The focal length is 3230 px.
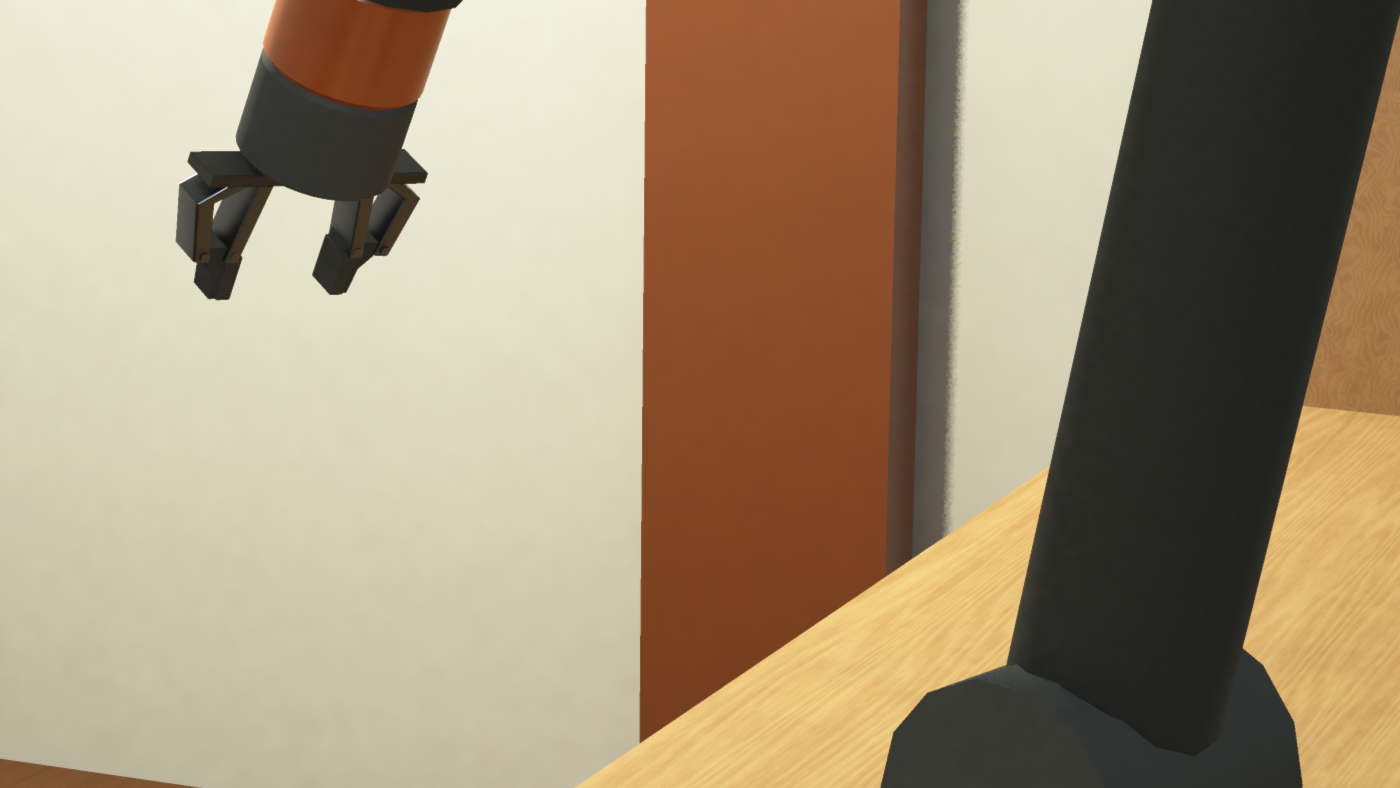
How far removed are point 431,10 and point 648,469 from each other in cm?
246.4

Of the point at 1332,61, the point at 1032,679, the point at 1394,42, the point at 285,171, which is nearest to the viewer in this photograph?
the point at 1332,61

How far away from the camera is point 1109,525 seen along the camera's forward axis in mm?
1076

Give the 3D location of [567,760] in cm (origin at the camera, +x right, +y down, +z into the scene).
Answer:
(-16.3, 45.2, 398.2)

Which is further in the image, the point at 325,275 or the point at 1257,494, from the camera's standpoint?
the point at 325,275

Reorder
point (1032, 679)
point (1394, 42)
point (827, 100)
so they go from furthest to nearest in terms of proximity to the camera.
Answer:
point (827, 100) > point (1394, 42) > point (1032, 679)

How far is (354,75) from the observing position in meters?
1.328

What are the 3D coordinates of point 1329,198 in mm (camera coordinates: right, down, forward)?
(202, -63, 1037)

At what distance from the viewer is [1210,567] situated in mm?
1077

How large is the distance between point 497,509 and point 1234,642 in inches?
113.18

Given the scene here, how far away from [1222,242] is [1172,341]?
1.48 inches

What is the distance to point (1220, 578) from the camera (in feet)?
3.548

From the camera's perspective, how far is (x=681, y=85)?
3.656 meters

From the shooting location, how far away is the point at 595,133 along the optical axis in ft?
12.460

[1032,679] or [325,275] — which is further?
[325,275]

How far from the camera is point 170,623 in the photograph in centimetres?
414.0

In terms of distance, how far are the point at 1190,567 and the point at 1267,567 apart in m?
0.932

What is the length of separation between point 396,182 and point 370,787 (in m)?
2.758

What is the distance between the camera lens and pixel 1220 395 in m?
1.053

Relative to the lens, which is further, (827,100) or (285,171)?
(827,100)

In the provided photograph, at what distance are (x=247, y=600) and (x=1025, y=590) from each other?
10.042ft

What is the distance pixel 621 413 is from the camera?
3.860 m

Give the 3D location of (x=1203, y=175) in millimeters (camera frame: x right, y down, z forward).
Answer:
(161, -70, 1031)
